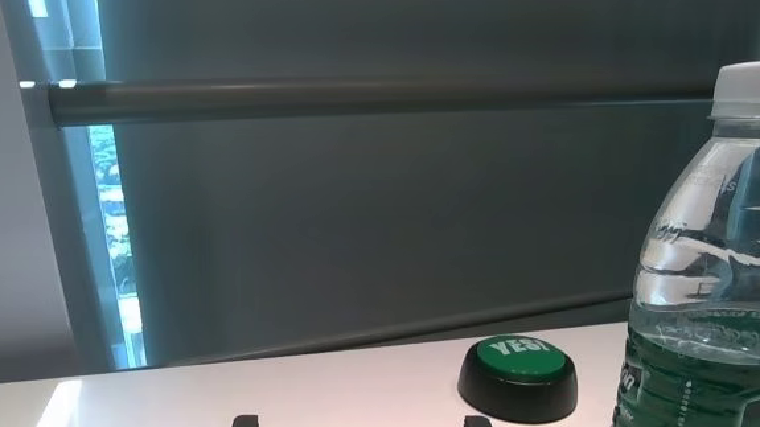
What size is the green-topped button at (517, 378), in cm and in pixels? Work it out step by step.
Physical size ≈ 8.2 cm
Edges: (459, 378), (575, 378)
Size in the image = 575 − 459 = 116 px
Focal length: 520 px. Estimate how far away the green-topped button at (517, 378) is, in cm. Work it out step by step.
Depth = focal length × physical size / size in the image = 520 × 8.2 / 116 = 36.8 cm
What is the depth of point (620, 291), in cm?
106.2
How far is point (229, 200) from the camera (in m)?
0.875
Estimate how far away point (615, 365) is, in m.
0.443
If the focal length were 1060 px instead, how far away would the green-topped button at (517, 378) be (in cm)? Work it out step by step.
Depth = focal length × physical size / size in the image = 1060 × 8.2 / 116 = 74.9 cm
